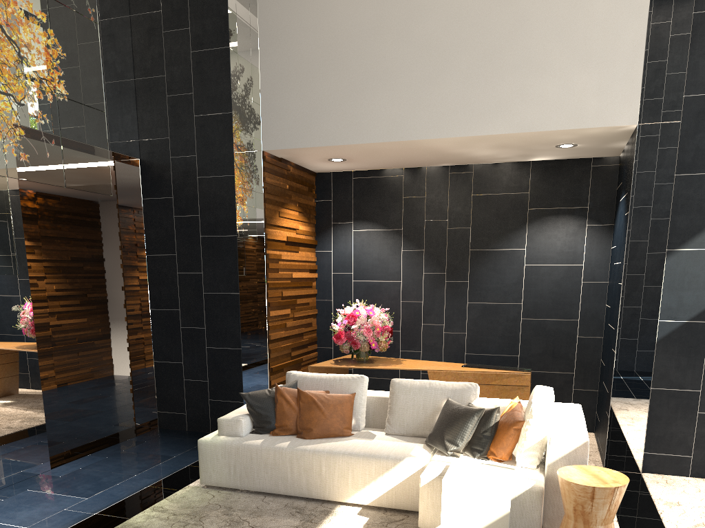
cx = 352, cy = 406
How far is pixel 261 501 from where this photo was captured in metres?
4.43

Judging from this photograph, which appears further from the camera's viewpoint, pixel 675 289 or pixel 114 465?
pixel 114 465

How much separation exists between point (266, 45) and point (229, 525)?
14.1 feet

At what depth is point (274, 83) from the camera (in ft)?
17.7

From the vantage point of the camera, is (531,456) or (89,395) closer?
(531,456)

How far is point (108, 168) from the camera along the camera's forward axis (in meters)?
4.30

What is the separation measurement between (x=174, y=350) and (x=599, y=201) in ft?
15.1

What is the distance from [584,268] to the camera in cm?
608

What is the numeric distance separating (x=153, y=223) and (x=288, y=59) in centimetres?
206

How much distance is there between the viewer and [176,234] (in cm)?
602

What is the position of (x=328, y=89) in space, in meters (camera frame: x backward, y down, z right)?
(-5.26, -2.81, -0.22)

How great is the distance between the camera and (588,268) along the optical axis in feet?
19.9

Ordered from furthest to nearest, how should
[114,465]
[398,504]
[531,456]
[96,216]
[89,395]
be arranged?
[96,216] > [89,395] > [114,465] > [398,504] > [531,456]

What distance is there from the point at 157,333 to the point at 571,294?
14.4 feet

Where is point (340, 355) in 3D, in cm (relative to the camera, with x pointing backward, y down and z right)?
(-711, -61, -14)

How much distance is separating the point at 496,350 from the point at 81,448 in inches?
174

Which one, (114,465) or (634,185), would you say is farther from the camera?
(114,465)

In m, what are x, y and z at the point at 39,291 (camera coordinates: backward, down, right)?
(-8.49, -1.65, -4.48)

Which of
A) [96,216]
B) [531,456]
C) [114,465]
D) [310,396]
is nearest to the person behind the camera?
[531,456]

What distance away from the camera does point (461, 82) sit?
4908mm

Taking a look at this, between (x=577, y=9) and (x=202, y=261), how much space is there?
388 centimetres

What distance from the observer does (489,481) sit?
351cm

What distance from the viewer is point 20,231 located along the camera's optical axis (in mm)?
4700
